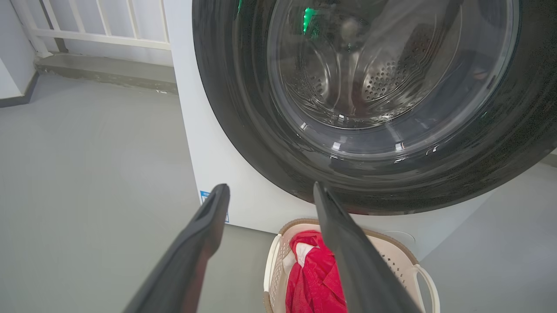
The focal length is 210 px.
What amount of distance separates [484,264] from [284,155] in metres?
0.77

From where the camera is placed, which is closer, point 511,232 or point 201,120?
point 201,120

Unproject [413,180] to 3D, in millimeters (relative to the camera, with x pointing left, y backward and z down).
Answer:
(-245, -383, 28)

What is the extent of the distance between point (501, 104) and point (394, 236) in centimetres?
33.7

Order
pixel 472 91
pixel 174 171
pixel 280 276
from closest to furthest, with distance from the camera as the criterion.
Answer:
pixel 472 91
pixel 280 276
pixel 174 171

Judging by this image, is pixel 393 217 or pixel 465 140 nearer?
pixel 465 140

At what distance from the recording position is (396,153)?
0.39 m

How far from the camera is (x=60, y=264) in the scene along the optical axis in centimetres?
44.8

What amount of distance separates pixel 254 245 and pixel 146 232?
28.2 cm

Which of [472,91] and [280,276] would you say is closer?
[472,91]

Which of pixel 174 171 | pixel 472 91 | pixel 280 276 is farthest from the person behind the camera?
pixel 174 171

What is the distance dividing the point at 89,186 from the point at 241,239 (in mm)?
478

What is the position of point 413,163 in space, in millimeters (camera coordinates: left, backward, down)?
(-244, -380, -3)

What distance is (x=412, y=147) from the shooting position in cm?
37.9

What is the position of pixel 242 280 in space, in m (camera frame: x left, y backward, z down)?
(0.086, -0.496, 0.272)

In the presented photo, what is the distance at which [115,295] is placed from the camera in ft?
1.41

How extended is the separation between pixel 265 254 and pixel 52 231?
1.751 ft

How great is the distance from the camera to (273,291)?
15.61 inches

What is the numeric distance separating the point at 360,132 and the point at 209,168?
1.060ft

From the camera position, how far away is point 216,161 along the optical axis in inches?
17.84

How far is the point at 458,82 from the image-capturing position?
0.32 metres

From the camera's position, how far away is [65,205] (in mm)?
552

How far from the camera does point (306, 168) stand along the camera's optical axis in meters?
0.42
